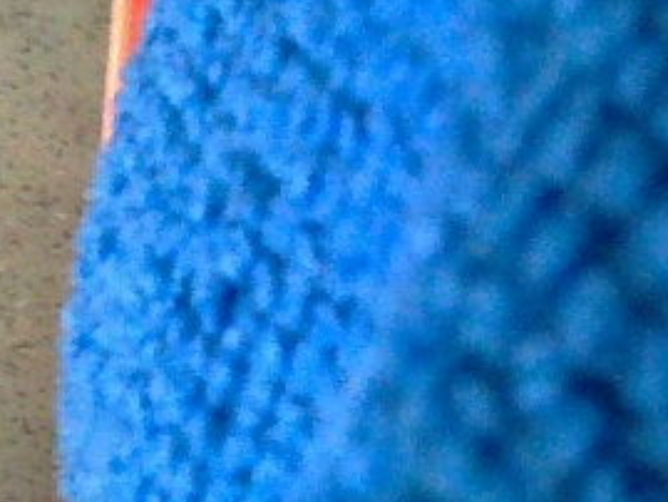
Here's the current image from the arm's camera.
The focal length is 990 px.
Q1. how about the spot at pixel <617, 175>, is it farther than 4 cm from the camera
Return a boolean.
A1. true

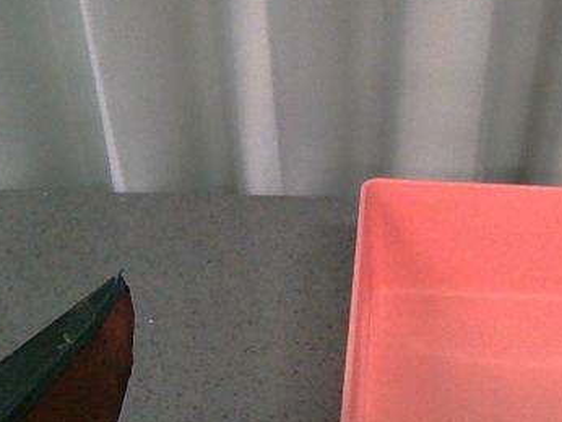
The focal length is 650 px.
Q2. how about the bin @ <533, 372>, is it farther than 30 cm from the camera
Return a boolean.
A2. true

